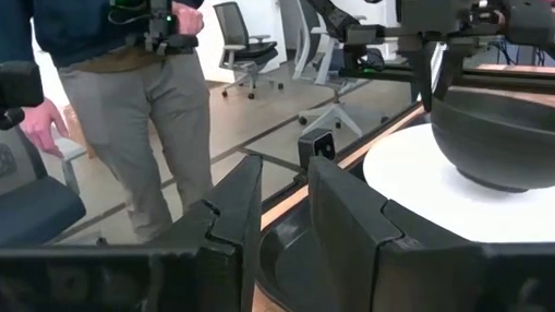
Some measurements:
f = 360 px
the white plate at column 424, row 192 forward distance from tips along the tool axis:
0.246 metres.
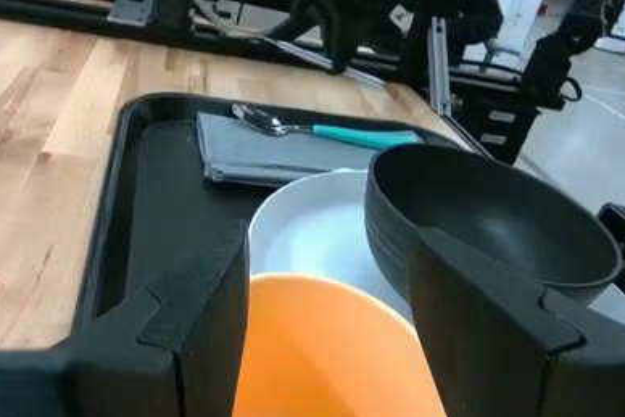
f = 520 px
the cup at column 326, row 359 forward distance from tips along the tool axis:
0.078 metres.
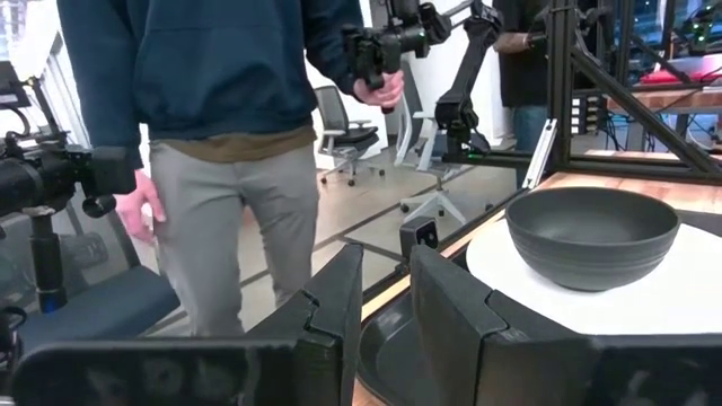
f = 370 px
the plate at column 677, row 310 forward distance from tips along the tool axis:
0.181 metres.
